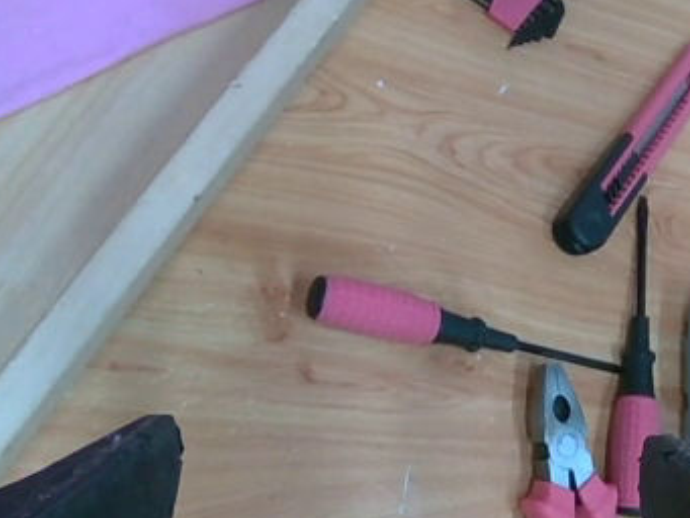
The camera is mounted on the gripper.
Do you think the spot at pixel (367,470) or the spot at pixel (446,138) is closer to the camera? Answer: spot at pixel (367,470)
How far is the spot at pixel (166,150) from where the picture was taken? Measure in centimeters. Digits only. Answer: 33.3
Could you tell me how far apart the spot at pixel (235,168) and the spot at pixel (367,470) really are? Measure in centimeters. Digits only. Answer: 13.7
